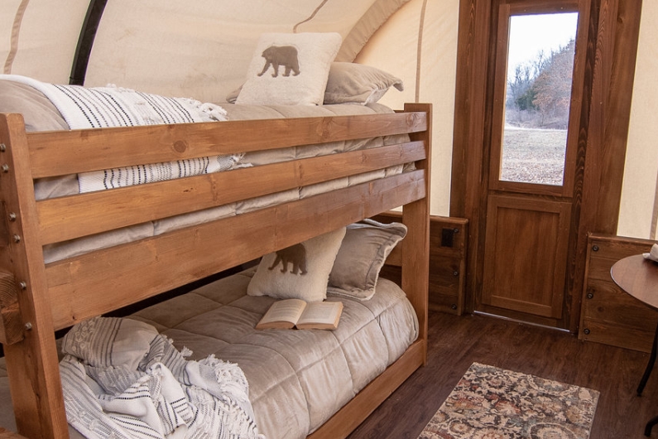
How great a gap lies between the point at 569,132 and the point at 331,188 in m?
1.83

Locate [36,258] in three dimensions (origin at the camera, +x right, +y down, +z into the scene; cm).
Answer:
(-58, 8, 119)

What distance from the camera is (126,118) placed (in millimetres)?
1404

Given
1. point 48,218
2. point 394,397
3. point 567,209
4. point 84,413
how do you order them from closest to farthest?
point 48,218 < point 84,413 < point 394,397 < point 567,209

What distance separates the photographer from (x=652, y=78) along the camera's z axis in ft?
9.77

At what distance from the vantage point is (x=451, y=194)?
12.1 feet

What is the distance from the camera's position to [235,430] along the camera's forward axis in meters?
1.79

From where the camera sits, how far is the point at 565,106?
3.25 metres

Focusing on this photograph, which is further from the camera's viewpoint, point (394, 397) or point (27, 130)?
point (394, 397)

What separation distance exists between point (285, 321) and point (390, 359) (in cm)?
65

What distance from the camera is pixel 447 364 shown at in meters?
3.07

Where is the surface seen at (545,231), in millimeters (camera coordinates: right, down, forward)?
(1352, 76, 3398)

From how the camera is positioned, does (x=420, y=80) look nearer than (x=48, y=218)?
No

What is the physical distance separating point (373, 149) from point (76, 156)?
1.33 m

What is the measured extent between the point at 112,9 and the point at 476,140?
84.2 inches

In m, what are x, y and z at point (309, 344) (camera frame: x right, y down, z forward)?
(-0.07, 0.51, 2.30)

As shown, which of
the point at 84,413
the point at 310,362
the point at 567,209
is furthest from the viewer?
the point at 567,209

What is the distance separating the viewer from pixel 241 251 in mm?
1703

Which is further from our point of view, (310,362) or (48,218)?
(310,362)

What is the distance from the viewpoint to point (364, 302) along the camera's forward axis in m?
2.76

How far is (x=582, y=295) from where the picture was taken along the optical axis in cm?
328

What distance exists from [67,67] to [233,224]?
1460mm

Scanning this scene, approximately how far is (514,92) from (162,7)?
6.65 ft
